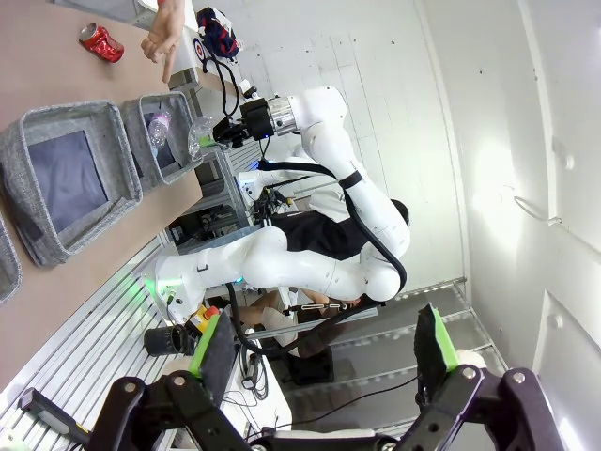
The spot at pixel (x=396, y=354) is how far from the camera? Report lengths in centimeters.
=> 323.8 centimeters from the camera.
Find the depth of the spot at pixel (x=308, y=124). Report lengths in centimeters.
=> I'd say 75.0 centimeters.
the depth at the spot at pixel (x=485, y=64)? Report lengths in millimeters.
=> It's 2121 millimeters away.
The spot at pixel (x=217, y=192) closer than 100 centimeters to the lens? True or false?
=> False.
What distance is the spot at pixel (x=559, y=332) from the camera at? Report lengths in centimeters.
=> It's 185.5 centimeters away.
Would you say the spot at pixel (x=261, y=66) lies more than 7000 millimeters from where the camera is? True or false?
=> False.
